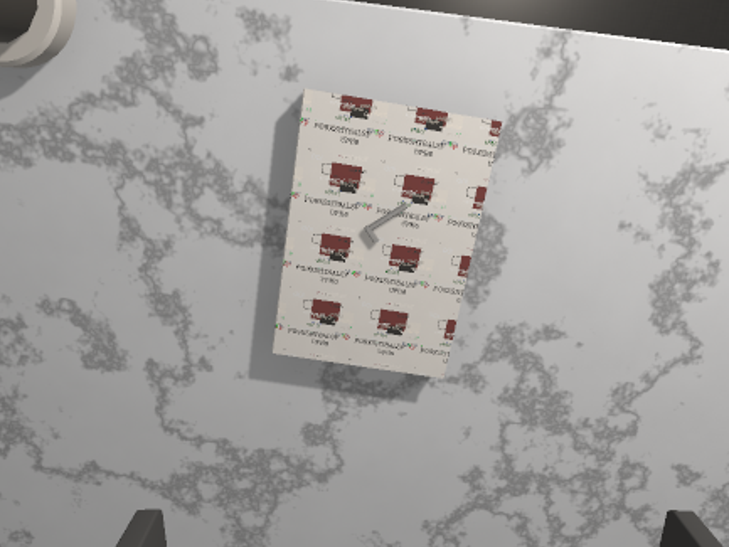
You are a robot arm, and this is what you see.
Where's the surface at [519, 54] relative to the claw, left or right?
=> Right
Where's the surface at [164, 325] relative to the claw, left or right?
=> Left
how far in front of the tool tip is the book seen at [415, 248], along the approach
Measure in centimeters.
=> About 27.2 centimeters
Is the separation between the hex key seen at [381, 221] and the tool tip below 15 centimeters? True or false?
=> False
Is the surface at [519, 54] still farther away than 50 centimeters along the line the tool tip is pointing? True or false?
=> False
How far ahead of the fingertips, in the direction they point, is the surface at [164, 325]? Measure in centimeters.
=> About 29.2 centimeters
